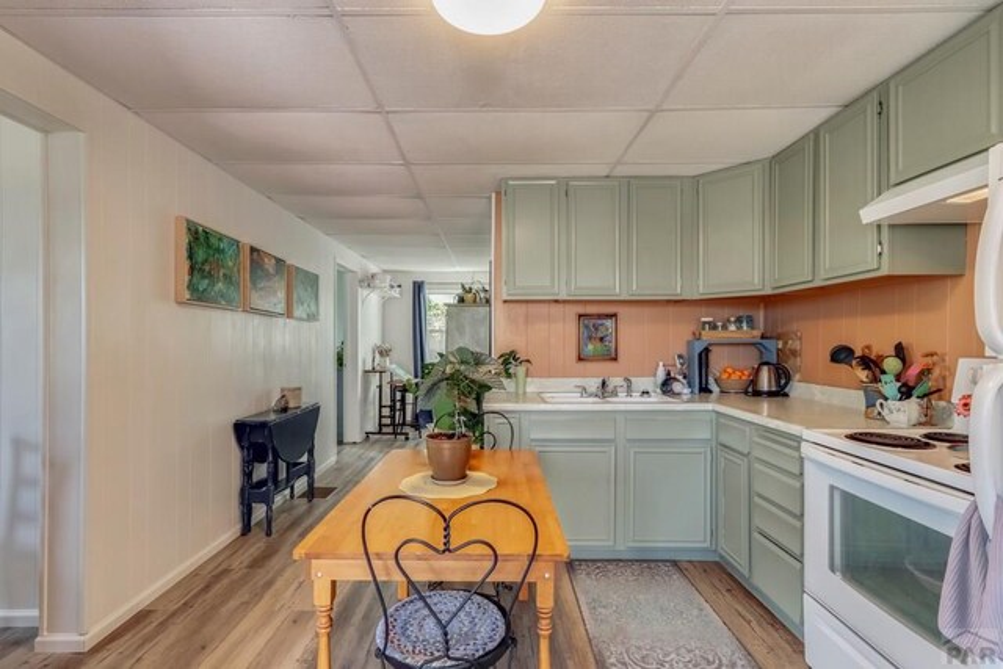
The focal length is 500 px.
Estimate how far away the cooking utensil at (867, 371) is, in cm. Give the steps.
Edge pixels: (851, 369), (880, 369)
Physical size ≈ 13.5 cm
Apparent size = 880 - 851 = 29 px
Distance = focal length × physical size / apparent size = 500 × 13.5 / 29 = 232.8 cm
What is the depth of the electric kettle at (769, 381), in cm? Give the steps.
Edge pixels: (750, 380), (791, 380)
Physical size ≈ 25.0 cm
Apparent size = 791 - 750 = 41 px
Distance = focal length × physical size / apparent size = 500 × 25.0 / 41 = 304.9 cm
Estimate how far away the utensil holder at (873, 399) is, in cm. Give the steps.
Edge pixels: (870, 384), (874, 418)
Physical size ≈ 15.6 cm
Apparent size = √((874 - 870)² + (418 - 384)²) = 34 px
Distance = focal length × physical size / apparent size = 500 × 15.6 / 34 = 229.4 cm
